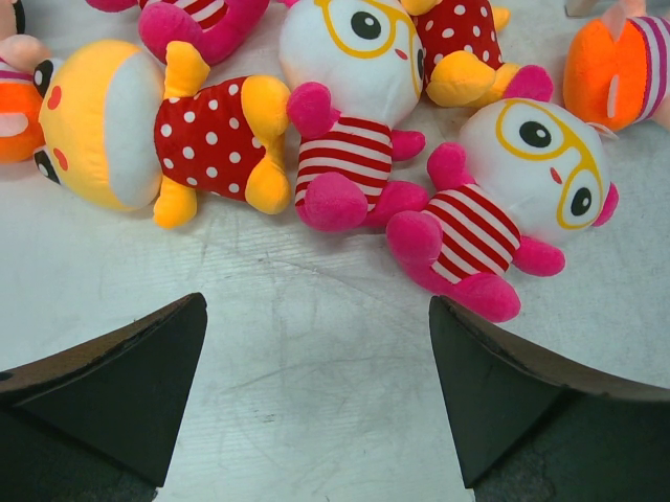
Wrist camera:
how much further does the gripper need to advance to be level with the polka-dot doll located at (468, 73)
Options: 23 inches | 8 inches | 16 inches | 11 inches
Answer: 8 inches
Operator check: the shelved pink doll located at (215, 26) left or right of TCP?
Options: right | left
Answer: left
Which way must you shift to be aligned with the polka-dot doll located at (468, 73): left or right?
Options: left | right
Answer: right
How far forward, along the gripper's axis, is the shelved pink doll located at (215, 26) from the tips of the jaws?
Options: 10 inches | 7 inches
Answer: 10 inches
